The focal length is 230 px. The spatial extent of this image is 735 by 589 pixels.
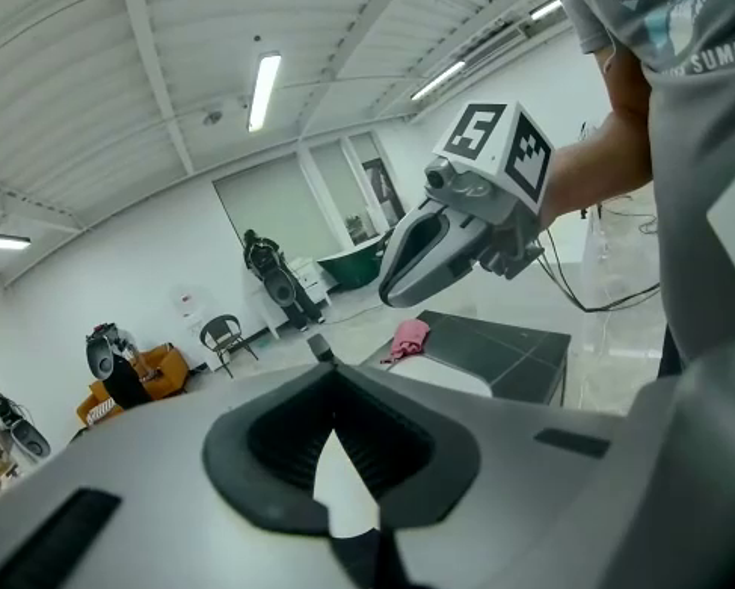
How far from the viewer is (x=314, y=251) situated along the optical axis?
12.410 feet

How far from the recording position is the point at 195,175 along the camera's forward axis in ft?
8.238

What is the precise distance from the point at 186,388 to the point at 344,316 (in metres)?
2.395

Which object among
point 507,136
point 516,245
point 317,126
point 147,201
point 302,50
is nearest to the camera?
point 507,136

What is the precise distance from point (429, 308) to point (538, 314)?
113.1 cm

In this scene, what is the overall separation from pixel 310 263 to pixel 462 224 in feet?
10.540

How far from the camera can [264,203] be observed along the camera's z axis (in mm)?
3223

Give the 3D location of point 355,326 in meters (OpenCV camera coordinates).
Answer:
(-0.131, 0.364, 2.554)

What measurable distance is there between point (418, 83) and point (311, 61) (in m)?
2.363

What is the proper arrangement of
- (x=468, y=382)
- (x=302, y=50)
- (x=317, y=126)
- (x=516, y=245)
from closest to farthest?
1. (x=516, y=245)
2. (x=468, y=382)
3. (x=302, y=50)
4. (x=317, y=126)

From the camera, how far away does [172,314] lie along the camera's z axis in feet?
8.508

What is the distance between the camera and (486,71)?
2.707 meters

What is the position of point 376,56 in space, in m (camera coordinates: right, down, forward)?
(0.232, -2.923, 1.942)

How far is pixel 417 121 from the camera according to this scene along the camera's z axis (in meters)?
4.449

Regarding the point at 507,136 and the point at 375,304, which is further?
the point at 375,304

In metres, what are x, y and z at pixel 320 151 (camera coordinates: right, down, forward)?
(-0.820, -2.648, 3.643)

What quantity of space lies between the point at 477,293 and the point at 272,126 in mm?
3449

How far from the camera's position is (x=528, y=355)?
465mm

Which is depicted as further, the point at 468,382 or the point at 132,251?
the point at 132,251

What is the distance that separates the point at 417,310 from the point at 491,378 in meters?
1.898

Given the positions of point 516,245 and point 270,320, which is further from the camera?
point 270,320

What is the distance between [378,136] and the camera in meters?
4.105

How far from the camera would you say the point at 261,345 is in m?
3.002
